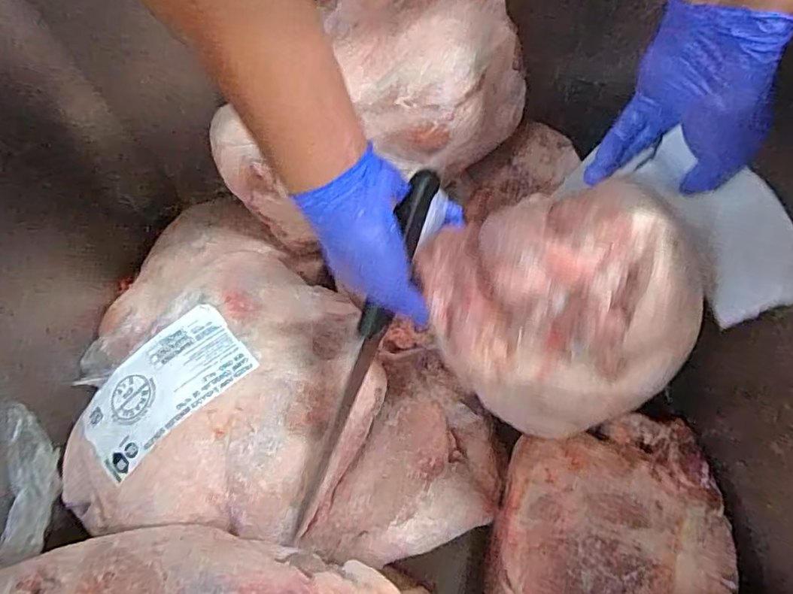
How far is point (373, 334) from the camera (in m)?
0.448
